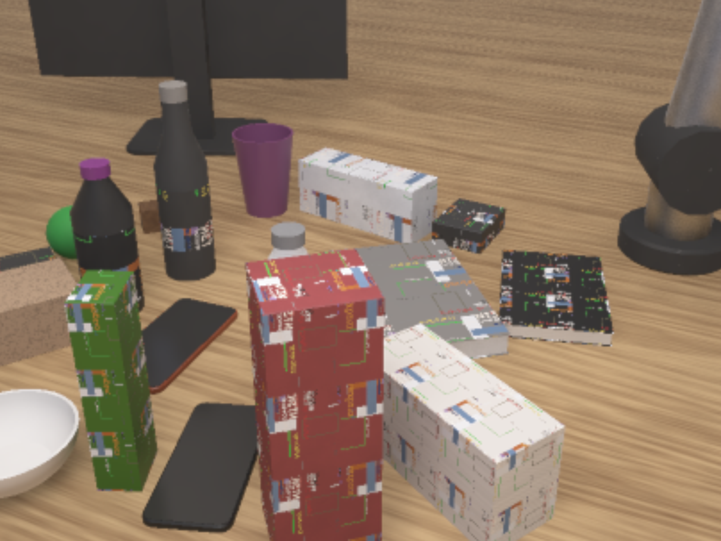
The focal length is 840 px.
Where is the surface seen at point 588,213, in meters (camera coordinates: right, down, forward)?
(0.322, -0.081, 1.170)

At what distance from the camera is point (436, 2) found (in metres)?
2.524

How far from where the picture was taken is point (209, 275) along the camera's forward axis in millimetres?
1014

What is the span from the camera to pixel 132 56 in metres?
1.369

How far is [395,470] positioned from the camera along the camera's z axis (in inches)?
28.21

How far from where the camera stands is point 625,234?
1043 millimetres

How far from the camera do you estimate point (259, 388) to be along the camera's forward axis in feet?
1.918

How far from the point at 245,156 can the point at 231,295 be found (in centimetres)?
22.6

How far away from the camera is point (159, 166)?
94.1 centimetres

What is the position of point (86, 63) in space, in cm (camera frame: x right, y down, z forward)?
(-45.0, -34.1, 137.7)

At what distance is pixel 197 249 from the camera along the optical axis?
3.234 feet

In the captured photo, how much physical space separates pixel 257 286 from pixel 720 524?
0.413 m

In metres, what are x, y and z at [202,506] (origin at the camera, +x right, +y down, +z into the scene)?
(-0.123, 0.184, 0.672)

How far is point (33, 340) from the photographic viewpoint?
0.859 m
